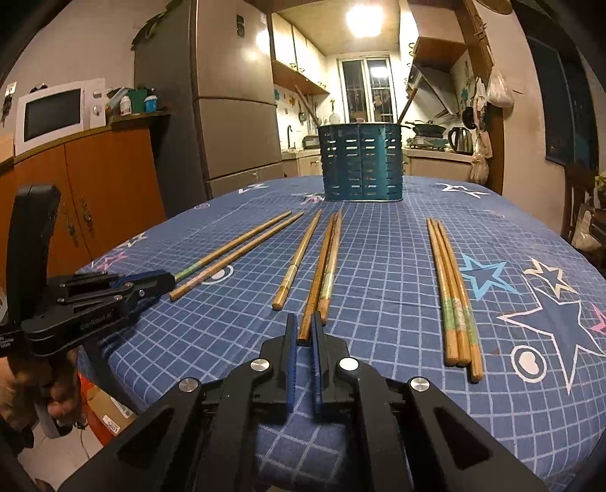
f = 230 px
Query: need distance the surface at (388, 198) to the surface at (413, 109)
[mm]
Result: 3179
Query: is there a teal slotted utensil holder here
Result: Yes.
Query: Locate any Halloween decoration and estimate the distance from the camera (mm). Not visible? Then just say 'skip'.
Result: skip
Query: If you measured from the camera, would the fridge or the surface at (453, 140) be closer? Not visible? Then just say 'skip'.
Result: fridge
